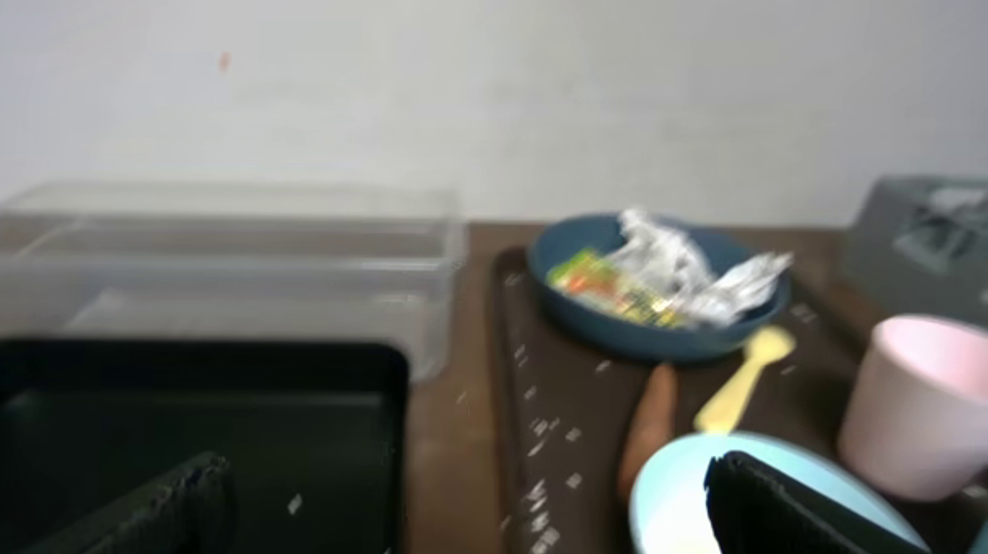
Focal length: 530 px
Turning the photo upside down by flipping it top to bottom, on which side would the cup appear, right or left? Right
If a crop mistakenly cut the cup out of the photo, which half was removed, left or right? Right
